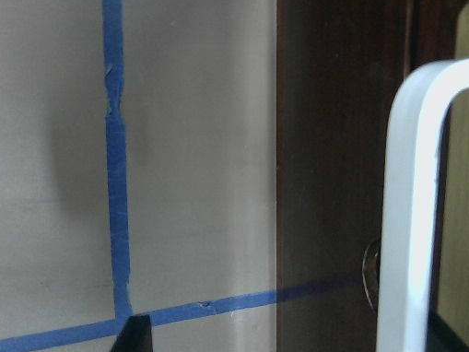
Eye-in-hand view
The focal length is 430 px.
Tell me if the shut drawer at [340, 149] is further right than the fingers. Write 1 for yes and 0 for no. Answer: 1
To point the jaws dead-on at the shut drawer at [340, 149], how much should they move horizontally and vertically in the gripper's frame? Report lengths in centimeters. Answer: right 3 / up 6
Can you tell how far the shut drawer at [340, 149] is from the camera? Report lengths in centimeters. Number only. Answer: 20
